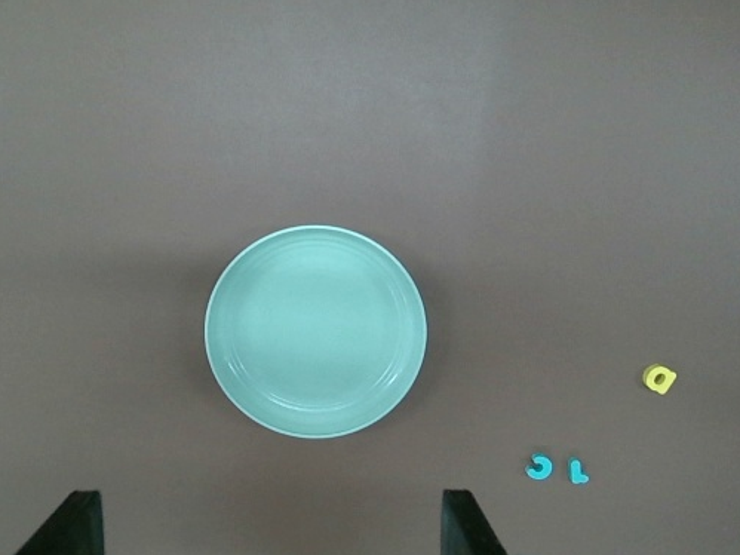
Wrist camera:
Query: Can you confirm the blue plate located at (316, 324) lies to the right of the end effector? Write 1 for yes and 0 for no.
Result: 1
